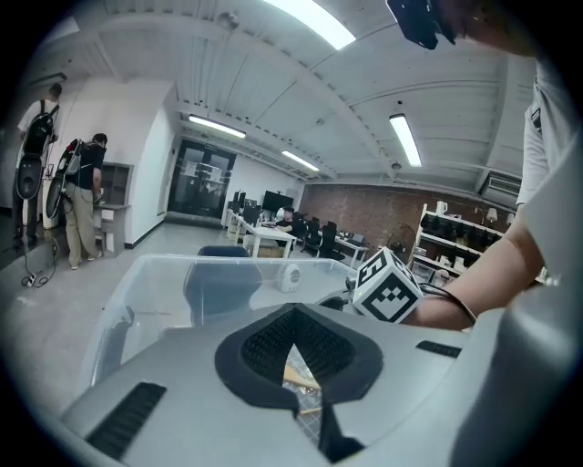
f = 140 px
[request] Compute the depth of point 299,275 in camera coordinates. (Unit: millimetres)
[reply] Around 423 millimetres.
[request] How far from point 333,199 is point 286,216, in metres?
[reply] About 2.576 metres apart.
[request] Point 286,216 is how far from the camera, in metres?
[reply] The depth is 2.504 metres.
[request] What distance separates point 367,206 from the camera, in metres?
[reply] Estimated at 3.493 metres.
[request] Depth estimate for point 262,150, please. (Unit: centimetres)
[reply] The depth is 359.3 centimetres.
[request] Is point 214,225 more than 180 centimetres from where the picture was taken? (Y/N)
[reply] Y
